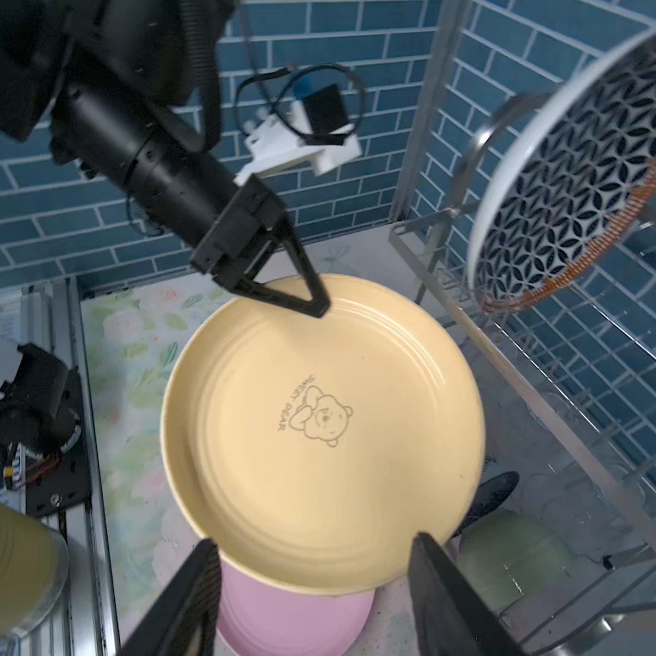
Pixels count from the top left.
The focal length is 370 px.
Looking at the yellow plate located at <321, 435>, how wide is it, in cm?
around 19.8 cm
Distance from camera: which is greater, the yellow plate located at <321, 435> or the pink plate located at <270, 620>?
the pink plate
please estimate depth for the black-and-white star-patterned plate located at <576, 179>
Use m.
around 0.316 m
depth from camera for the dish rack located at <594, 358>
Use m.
around 0.599 m
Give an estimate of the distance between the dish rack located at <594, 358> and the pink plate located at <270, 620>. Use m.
around 0.601 m
